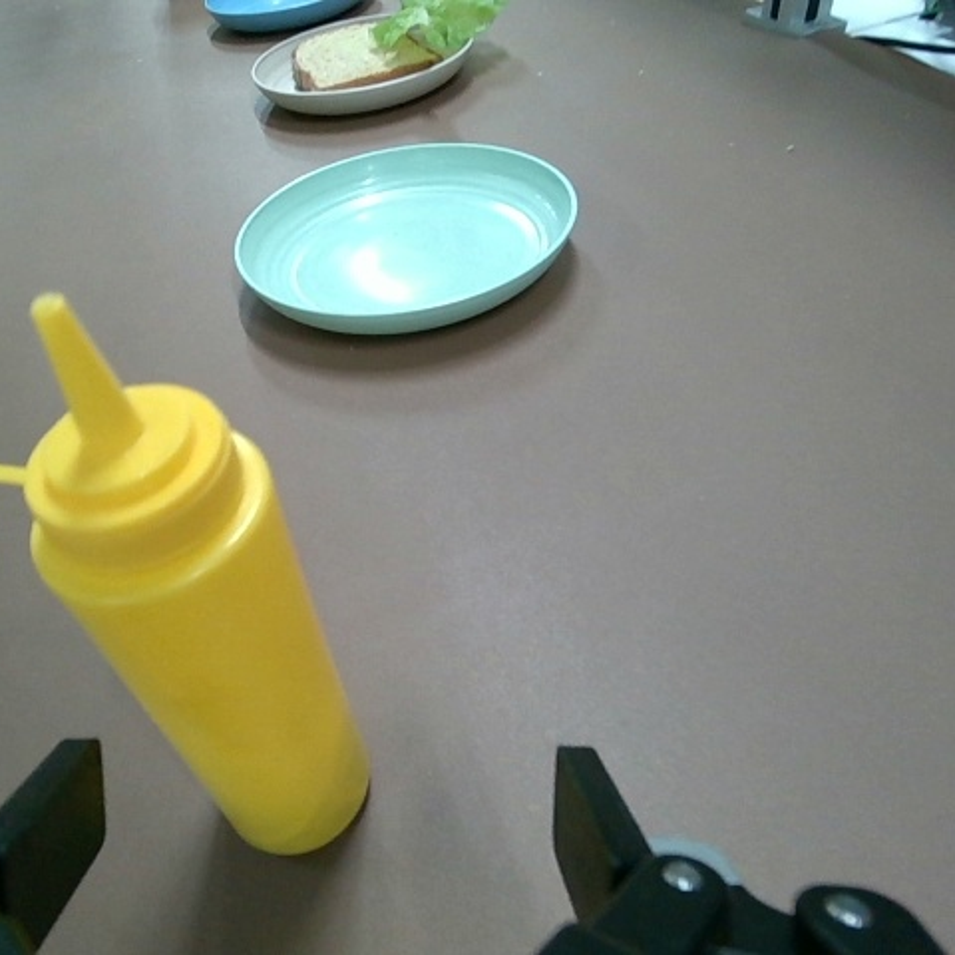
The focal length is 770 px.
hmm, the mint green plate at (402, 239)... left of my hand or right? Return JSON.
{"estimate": "right"}
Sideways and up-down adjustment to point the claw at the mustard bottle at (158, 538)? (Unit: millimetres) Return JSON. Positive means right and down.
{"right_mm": -28, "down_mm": -54}
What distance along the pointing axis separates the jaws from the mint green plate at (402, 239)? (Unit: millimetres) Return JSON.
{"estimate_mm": 327}
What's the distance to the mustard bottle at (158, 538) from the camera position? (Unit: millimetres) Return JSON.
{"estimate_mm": 130}
